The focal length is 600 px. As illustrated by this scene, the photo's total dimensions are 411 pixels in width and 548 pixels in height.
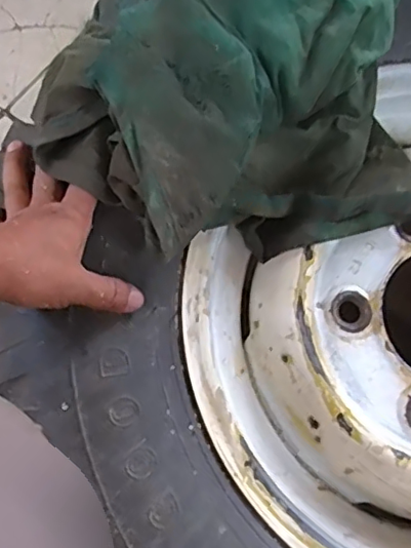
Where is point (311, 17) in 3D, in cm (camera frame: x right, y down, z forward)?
(7.9, -19.1, 44.1)

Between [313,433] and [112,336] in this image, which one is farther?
[313,433]

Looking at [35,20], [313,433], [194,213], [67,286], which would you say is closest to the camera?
[67,286]

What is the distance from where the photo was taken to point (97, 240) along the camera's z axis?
1.431 ft

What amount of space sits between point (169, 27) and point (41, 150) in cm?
12.6

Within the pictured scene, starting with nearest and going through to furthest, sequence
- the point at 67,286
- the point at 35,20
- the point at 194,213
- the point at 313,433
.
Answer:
the point at 67,286 → the point at 194,213 → the point at 313,433 → the point at 35,20

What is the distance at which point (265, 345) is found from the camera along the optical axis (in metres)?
0.489

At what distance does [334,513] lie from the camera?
1.556ft

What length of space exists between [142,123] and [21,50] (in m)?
0.391

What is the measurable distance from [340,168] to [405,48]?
130 millimetres

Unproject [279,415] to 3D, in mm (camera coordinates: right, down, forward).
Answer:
(60, 115, 493)

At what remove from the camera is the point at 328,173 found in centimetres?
50.1

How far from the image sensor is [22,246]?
361 millimetres

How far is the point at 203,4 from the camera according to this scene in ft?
1.369

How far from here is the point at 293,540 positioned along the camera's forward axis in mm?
431

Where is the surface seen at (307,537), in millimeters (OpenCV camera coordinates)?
(73, 187, 437)

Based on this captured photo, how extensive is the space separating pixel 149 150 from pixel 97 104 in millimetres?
65

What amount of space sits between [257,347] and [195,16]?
26.1cm

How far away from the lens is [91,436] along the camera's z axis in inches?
15.86

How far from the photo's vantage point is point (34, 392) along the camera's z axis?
41.3 centimetres

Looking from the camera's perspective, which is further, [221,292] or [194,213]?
[221,292]

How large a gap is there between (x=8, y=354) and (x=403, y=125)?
408 mm
